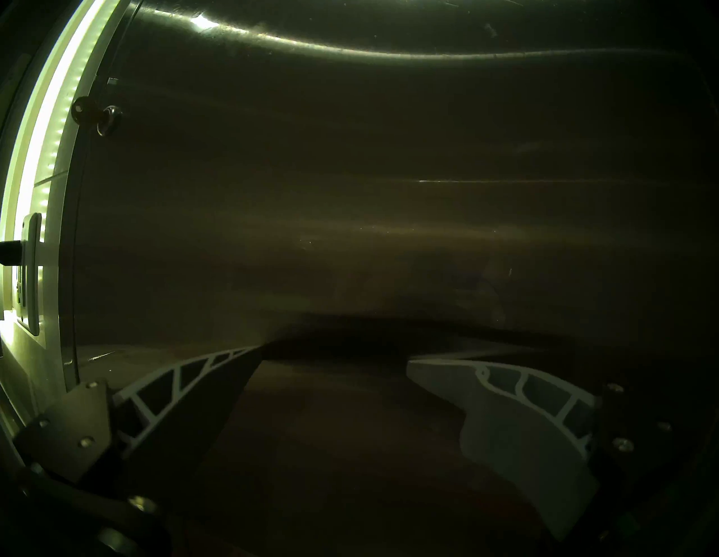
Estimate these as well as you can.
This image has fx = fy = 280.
> Please tell me the depth of the spot at pixel 112,208 as seen from the camera. Measure in metres. Roughly is fine. Return JSON.
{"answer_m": 0.15}
> How much further from the camera does the spot at pixel 222,372 appear to be than the spot at pixel 158,457, in metres? Roughly is fine. Return JSON.
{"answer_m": 0.03}
> Is the spot at pixel 84,278 at less than 0.065 metres from the camera? Return JSON.
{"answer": false}
> What is the true 3D distance from the spot at pixel 112,208 to the spot at pixel 215,383, in metres? Roughly is fine. Return JSON.
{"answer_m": 0.15}
> From the camera, how far is the spot at pixel 186,449, in metres? Roughly is fine. Return JSON.
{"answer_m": 0.07}
> Straight-line distance, the spot at pixel 158,457 to the spot at pixel 84,278, in metres? Roughly is fine. Return JSON.
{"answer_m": 0.15}
> What's the camera depth reading for the spot at pixel 215,383, in metres? Roughly is fine. Return JSON.
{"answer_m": 0.08}
> Could you estimate how far the spot at pixel 539,385 is from the camera, in metres? Roughly is fine. Return JSON.
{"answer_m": 0.07}
